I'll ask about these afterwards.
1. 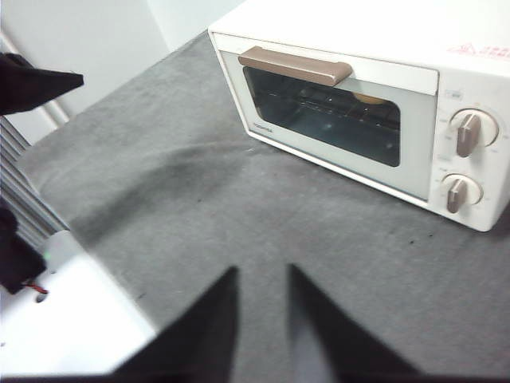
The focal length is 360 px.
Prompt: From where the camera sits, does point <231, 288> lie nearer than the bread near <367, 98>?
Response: Yes

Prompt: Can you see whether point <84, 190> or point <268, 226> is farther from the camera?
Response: point <84, 190>

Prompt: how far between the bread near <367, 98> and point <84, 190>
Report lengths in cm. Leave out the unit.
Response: 50.8

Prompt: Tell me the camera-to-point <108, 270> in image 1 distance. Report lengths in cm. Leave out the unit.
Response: 49.3

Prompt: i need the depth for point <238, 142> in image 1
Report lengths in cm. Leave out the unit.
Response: 61.5

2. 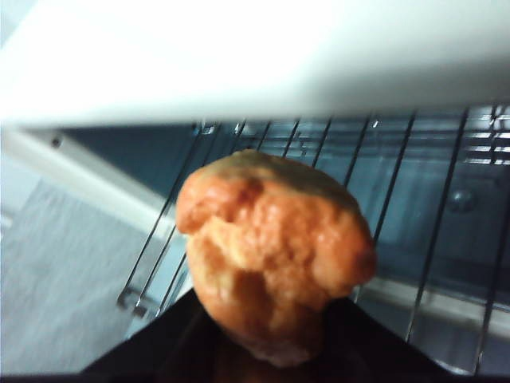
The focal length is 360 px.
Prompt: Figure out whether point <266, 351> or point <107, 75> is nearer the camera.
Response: point <266, 351>

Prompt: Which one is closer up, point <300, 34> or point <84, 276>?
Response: point <300, 34>

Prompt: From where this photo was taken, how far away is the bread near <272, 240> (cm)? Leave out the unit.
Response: 7.8

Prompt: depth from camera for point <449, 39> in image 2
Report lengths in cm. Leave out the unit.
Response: 6.1

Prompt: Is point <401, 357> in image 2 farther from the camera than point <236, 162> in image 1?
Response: No

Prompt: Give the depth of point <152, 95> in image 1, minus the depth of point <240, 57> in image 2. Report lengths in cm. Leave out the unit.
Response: 72.8

